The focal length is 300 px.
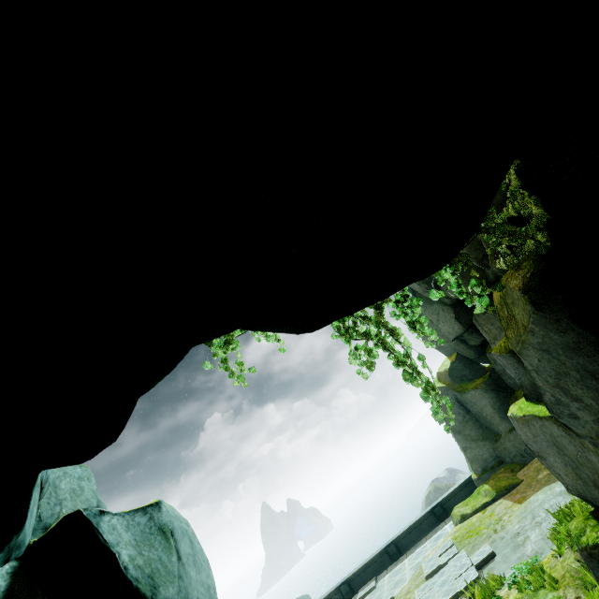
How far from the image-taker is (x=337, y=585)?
1852cm

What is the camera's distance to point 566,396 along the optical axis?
4422 mm

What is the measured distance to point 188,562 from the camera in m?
2.86

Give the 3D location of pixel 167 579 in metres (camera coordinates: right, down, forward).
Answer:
(-1.08, 2.29, 2.45)

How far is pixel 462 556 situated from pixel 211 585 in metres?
12.2

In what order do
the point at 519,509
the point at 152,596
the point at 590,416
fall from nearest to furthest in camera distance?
the point at 152,596 → the point at 590,416 → the point at 519,509

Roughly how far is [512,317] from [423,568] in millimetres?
12789

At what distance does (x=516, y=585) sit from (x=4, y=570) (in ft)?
28.4

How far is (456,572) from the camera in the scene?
33.6 ft

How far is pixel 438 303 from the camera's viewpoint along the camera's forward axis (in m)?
18.6

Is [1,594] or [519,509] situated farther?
[519,509]

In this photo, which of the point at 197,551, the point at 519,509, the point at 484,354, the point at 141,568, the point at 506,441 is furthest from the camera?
the point at 484,354

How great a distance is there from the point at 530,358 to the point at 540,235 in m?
1.93

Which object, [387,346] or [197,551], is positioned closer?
[197,551]

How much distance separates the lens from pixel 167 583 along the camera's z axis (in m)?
2.42

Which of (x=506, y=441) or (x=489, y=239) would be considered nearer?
(x=489, y=239)

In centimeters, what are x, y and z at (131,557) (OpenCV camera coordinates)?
(-134, 206, 239)

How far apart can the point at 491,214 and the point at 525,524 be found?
11.2 meters

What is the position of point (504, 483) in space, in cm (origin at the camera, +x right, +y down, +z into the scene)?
(934, 836, 1361)

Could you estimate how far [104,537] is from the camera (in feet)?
7.57

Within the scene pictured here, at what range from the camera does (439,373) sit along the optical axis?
20188mm

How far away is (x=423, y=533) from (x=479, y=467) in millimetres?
5699

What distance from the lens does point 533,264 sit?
182 inches
